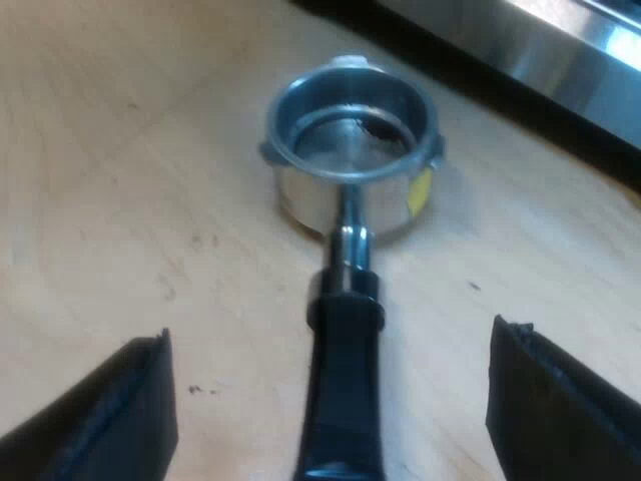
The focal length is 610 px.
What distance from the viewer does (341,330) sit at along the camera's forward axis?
7.50 inches

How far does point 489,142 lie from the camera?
10.43 inches

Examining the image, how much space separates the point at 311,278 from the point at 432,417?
0.213 feet

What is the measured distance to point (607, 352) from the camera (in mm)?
215

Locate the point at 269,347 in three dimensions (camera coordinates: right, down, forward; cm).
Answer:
(-2.0, 3.3, 21.0)

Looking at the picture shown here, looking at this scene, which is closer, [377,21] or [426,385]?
[426,385]

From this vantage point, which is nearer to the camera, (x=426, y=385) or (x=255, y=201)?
(x=426, y=385)

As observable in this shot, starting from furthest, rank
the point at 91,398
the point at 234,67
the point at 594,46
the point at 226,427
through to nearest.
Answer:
the point at 234,67, the point at 594,46, the point at 226,427, the point at 91,398

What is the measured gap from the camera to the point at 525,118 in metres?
0.272

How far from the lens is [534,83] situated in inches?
9.65

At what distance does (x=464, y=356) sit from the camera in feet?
0.695

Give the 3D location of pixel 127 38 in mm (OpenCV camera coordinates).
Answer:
(-94, -100, 288)

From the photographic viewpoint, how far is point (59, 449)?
69 millimetres

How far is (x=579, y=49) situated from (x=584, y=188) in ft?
0.187

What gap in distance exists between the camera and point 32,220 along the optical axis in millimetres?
233

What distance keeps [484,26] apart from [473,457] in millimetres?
163

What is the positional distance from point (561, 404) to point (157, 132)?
21.2 cm

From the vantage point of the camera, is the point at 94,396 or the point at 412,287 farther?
the point at 412,287

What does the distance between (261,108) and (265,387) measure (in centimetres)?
12.7

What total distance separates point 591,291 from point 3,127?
24.3cm

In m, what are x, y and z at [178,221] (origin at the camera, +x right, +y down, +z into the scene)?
(-0.058, -0.011, 0.236)

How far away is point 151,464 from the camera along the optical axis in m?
0.098

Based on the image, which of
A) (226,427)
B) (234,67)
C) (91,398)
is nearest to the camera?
(91,398)
